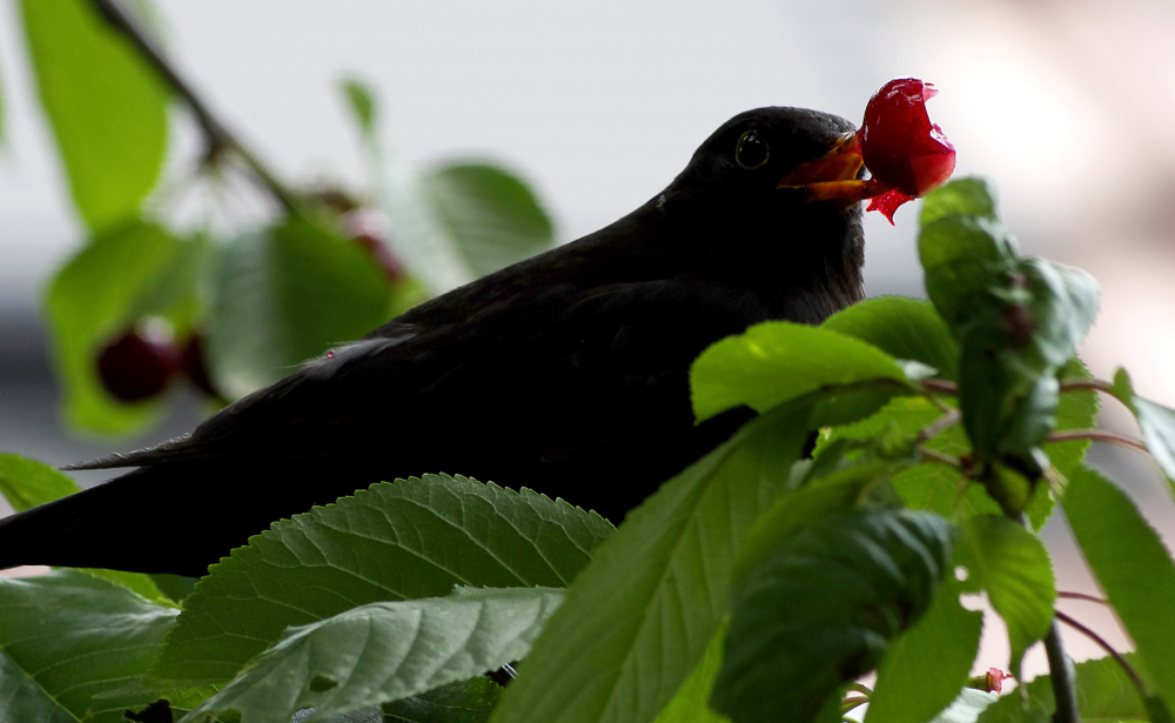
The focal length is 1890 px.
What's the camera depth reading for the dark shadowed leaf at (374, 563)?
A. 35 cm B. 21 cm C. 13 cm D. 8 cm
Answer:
A
